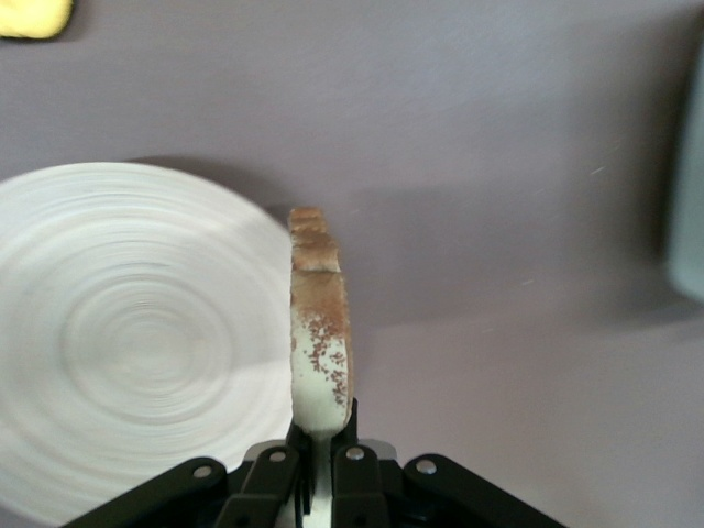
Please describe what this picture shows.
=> A black gripper holds a slice of what appears to be bread with a browned crust beside a round white object with concentric rings, on a plain greyish surface, with a yellow object and a pale blue-green object partly visible at the edges.
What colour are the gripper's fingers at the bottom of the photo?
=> The gripper's fingers are black.
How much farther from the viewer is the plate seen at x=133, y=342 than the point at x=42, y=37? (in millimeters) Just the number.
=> 58
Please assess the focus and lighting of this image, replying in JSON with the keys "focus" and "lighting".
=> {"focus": "somewhat soft", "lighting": "moderate, with soft shadows"}
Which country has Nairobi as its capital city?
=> Kenya
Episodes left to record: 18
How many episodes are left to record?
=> 18 episodes
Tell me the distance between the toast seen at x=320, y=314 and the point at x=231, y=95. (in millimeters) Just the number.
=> 232
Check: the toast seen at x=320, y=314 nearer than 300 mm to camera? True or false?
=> true
